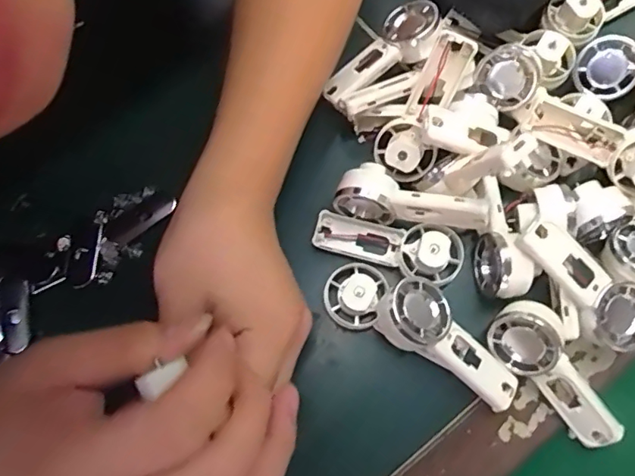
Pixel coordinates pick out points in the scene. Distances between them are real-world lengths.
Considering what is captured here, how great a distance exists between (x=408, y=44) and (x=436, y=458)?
26.5 cm

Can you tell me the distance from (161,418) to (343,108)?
0.235 meters

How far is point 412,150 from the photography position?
1.073 ft

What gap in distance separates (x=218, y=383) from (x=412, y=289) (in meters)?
0.151

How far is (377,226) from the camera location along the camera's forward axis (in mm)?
347

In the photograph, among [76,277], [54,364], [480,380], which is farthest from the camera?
[76,277]

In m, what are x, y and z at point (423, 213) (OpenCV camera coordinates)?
(0.067, -0.016, 0.334)

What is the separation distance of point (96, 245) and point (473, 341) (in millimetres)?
251

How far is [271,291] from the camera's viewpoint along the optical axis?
0.272 meters

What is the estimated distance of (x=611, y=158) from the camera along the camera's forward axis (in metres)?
0.319

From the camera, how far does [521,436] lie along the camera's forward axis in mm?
315

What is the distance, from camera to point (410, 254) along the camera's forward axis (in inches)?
13.11

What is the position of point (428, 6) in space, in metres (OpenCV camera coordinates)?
(0.075, -0.157, 0.360)

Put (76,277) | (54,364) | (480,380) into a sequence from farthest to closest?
(76,277) > (480,380) > (54,364)

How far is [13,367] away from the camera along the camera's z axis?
0.218 meters

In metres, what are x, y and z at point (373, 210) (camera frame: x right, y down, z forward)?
(0.037, -0.018, 0.347)

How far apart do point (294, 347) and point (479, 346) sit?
0.119 meters

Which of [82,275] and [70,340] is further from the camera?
[82,275]

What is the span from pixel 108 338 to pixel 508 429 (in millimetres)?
234

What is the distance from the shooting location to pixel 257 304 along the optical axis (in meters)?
0.263

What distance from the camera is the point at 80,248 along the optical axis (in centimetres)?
35.9

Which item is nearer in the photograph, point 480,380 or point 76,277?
point 480,380
